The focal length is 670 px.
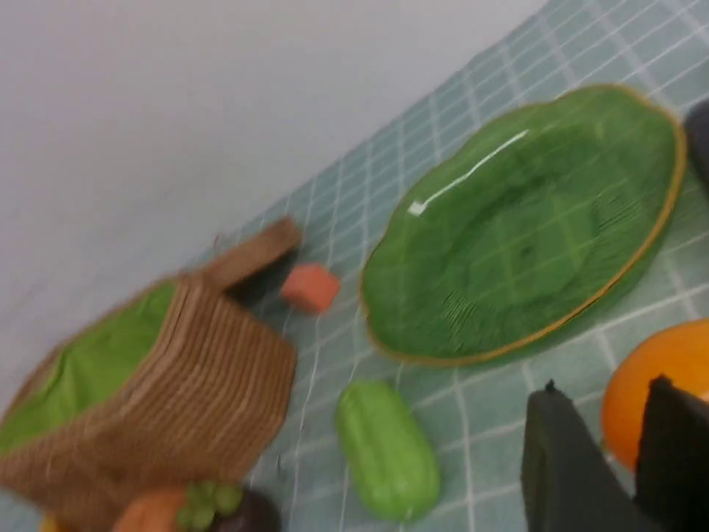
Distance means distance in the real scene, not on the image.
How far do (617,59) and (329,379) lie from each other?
355 mm

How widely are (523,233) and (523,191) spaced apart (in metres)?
0.05

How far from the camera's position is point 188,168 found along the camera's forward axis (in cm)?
87.8

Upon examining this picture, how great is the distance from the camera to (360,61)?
30.41 inches

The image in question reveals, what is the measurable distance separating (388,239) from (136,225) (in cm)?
51.3

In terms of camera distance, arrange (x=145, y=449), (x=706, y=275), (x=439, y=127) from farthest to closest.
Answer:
(x=439, y=127), (x=145, y=449), (x=706, y=275)

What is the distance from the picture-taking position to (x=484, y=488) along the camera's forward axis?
1.221 ft

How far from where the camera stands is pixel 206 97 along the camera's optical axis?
809 mm

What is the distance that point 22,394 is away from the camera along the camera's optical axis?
0.67 m

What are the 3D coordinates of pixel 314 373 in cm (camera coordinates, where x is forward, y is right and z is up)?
(56.7, -3.4, -9.2)

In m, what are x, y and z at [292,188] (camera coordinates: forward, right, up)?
(0.897, -0.084, 0.103)

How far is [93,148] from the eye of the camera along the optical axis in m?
0.86

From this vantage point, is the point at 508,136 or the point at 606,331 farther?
the point at 508,136

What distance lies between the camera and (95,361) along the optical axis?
68.2 centimetres

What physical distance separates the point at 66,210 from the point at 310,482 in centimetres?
62.5

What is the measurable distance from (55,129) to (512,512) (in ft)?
2.41

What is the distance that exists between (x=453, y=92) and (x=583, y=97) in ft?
0.92

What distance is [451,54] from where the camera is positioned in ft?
2.51

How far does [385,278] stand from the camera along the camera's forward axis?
1.770 feet

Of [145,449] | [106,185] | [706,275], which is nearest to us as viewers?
[706,275]

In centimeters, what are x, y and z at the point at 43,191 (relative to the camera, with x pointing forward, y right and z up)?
(90.7, -42.1, 10.0)

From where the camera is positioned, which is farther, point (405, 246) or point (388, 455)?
point (405, 246)
